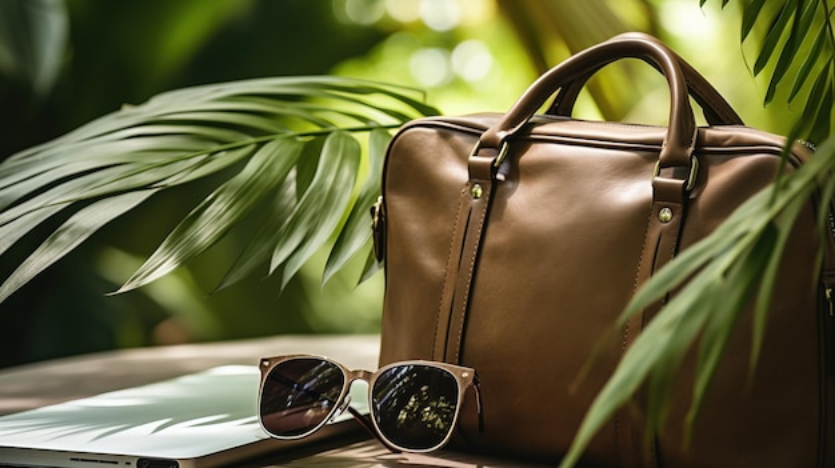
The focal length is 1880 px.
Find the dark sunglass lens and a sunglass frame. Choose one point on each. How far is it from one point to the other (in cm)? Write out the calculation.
Dark sunglass lens: at (415, 406), depth ≈ 126.9 cm
Sunglass frame: at (372, 378), depth ≈ 129.1 cm
Gap across the image ≈ 3.4 cm
Depth gap = 129.1 - 126.9 = 2.2 cm
Total distance = √(gap across the image² + depth gap²) = √(3.4² + 2.2²) = 4.0 cm
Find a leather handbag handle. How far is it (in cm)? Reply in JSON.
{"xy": [586, 67], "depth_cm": 129.9}
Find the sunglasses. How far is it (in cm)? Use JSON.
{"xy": [390, 398], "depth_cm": 128.3}
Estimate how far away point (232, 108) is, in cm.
161.2
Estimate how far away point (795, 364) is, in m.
1.162
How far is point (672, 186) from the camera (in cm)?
119.0
